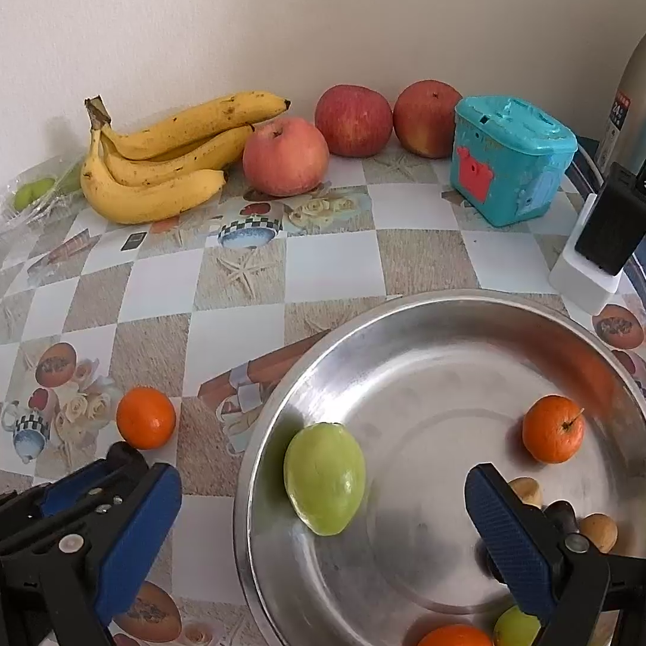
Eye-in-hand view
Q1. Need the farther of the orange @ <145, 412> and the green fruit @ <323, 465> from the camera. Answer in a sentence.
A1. Between the orange @ <145, 412> and the green fruit @ <323, 465>, the one lying at greater depth is the orange.

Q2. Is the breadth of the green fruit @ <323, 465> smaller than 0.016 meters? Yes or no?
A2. No.

